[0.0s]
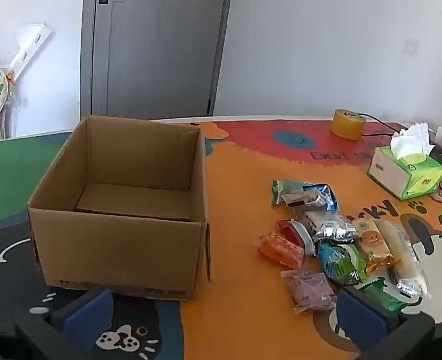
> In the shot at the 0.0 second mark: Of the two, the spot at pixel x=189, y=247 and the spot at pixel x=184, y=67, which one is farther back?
The spot at pixel x=184, y=67.
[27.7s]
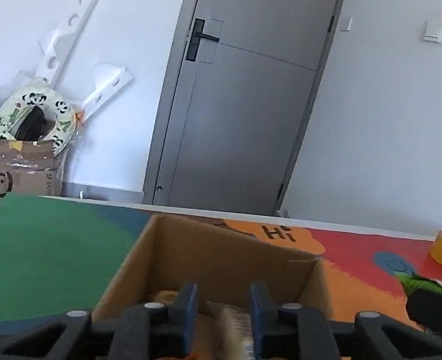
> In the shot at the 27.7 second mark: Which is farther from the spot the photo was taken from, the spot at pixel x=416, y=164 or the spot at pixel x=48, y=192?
The spot at pixel x=48, y=192.
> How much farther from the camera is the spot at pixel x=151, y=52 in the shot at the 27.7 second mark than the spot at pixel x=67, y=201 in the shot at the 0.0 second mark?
133.3 cm.
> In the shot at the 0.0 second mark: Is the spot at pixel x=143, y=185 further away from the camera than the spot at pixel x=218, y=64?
No.
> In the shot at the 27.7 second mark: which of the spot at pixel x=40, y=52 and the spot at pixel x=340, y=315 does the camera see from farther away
The spot at pixel x=40, y=52.
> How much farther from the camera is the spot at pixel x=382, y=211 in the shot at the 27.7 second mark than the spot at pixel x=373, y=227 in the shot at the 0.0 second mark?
88.6 cm.
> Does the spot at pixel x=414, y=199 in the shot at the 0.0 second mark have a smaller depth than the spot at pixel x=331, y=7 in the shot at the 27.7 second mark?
Yes.
